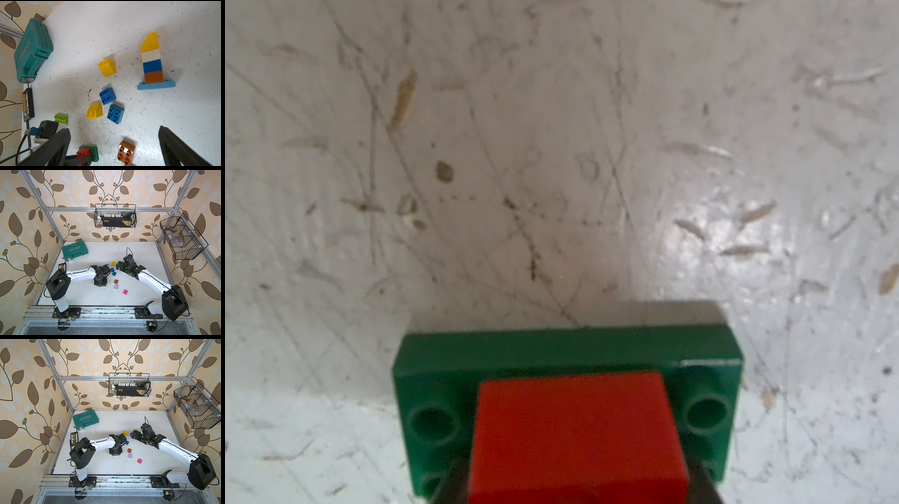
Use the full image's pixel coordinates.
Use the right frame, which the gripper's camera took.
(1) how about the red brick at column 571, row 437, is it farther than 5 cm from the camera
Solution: yes
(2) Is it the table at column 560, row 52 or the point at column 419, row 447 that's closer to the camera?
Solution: the table at column 560, row 52
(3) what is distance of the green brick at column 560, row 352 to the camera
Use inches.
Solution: 3.8 in
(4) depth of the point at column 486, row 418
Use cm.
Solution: 8.4 cm
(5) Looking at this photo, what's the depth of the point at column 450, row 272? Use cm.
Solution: 9.5 cm
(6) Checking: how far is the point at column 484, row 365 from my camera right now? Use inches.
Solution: 3.7 in
